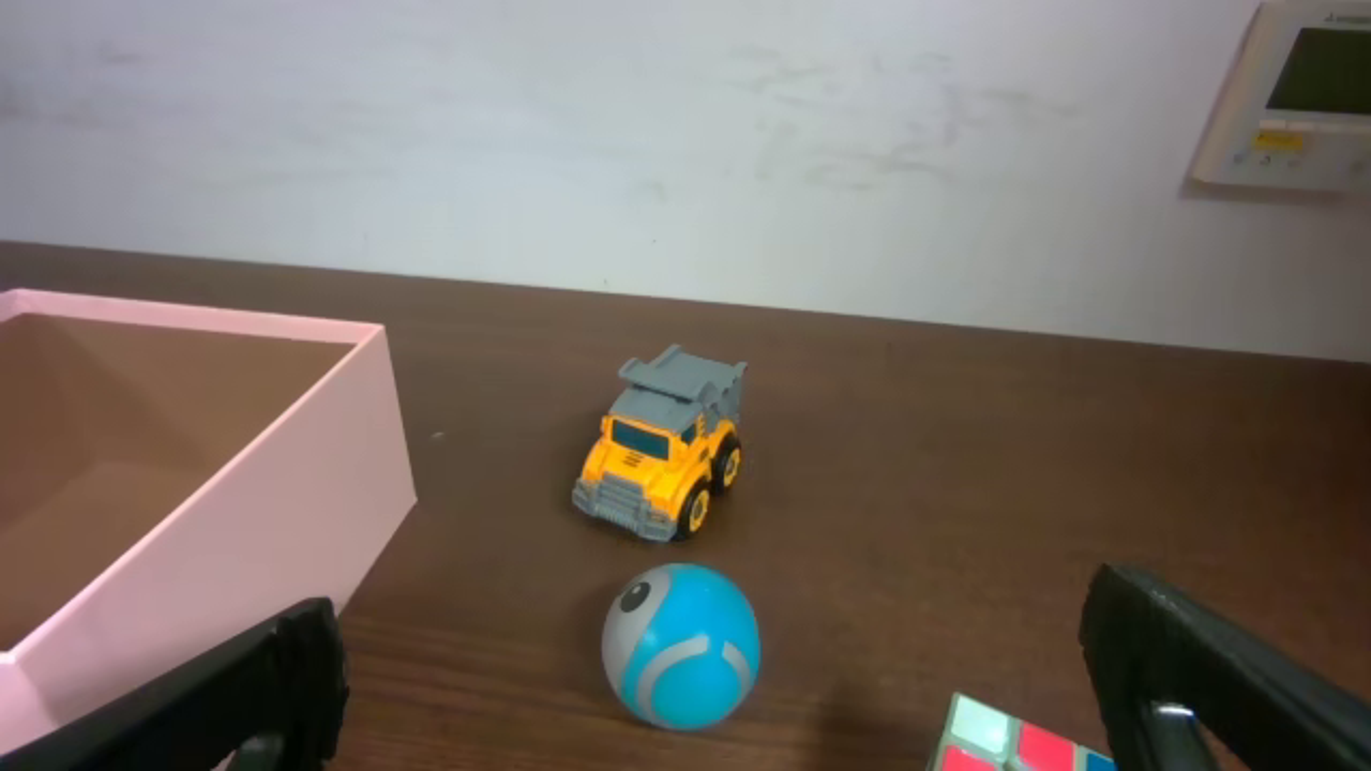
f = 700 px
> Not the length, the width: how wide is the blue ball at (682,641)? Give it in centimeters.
5.6 cm
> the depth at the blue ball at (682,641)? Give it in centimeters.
23.7 cm
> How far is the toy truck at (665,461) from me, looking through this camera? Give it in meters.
0.337 m
